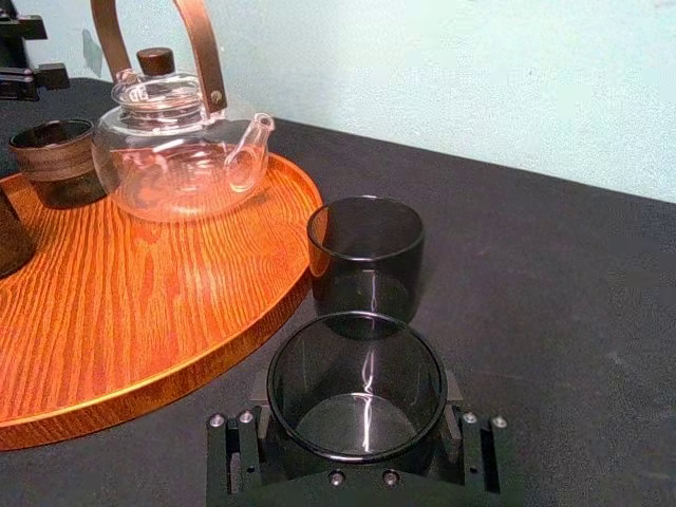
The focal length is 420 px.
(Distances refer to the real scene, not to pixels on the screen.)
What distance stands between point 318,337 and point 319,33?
39.4 centimetres

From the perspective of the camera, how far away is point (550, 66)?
0.35 metres

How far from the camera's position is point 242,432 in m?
0.15

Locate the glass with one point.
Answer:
[356, 386]

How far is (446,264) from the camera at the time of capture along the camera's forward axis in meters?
0.29

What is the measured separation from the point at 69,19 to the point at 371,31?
2.040 ft

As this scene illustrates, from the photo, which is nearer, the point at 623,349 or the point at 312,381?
the point at 312,381

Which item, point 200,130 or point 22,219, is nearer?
point 200,130

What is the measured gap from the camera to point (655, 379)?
0.21 meters

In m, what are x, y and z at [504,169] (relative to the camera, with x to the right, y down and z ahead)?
(0.158, -0.087, 0.400)

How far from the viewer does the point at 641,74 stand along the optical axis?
317 millimetres

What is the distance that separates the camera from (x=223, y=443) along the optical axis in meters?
0.15

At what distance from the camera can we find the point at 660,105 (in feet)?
1.05

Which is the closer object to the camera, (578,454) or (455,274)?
(578,454)

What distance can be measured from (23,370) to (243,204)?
0.641 feet

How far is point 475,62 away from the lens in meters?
0.38

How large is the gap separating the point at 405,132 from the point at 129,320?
340 millimetres

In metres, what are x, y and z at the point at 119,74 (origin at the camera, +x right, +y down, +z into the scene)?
(-0.185, -0.156, 0.347)
